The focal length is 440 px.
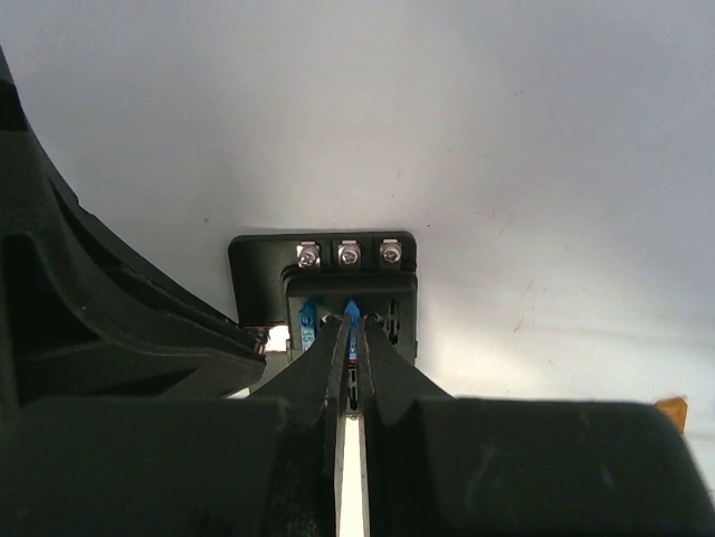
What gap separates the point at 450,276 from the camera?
0.568 feet

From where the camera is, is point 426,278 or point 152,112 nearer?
point 152,112

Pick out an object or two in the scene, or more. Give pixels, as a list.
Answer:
- blue fuse [353,312]

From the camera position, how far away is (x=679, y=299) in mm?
180

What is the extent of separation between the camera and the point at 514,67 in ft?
0.46

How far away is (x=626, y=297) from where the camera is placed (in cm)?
17.9

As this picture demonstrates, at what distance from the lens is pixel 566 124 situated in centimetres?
14.9

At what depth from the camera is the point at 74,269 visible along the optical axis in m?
0.08

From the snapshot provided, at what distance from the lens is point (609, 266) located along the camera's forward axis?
173 millimetres

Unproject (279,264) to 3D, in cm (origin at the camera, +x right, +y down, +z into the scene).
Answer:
(-3.0, -0.3, 16.4)

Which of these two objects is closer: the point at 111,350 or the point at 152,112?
the point at 111,350

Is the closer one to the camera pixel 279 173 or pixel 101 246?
pixel 101 246

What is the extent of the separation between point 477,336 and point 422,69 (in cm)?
10.6

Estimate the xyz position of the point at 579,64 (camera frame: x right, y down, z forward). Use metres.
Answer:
(0.071, -0.067, 0.141)

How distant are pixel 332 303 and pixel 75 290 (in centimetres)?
8.8

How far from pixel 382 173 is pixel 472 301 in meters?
0.06

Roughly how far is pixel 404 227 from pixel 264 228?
0.05 m

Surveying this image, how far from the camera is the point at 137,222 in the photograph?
161 mm
